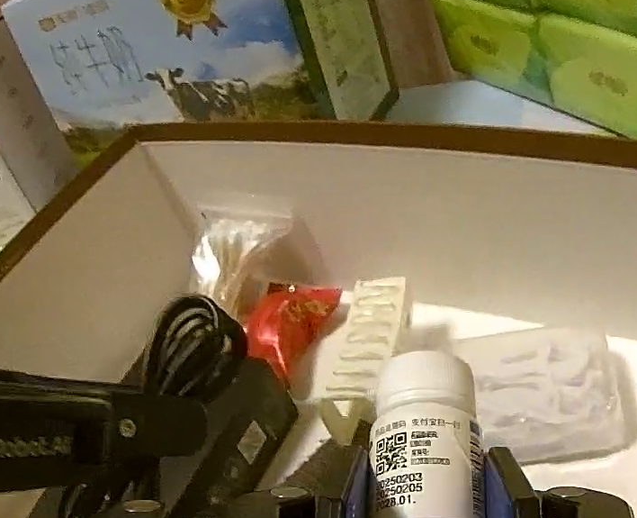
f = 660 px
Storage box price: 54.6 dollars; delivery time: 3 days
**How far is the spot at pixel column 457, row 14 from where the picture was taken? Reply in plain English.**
Close to 20.2 inches.

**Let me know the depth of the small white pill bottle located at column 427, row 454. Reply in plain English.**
About 5.1 inches.

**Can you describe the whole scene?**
A white-walled box with a brown rim holds various small items, including a coiled black cable, a shiny red packet and a clear plastic bag. In front of them, a gripper holds a white bottle with a QR code on its label. Behind the box are colorful packages, one with a picture of a cow and others in bright green.

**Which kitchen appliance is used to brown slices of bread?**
A toaster

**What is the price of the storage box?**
The storage box costs 54.6 dollars.

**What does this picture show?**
A robot gripper holds a white bottle with a printed label above an open box containing a black cable, a red packet and a few other small items.

